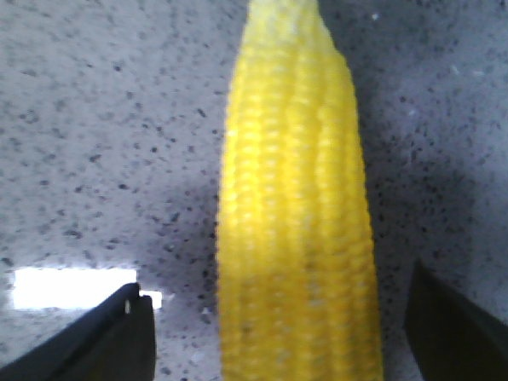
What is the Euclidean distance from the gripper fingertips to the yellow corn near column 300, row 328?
1.0 centimeters
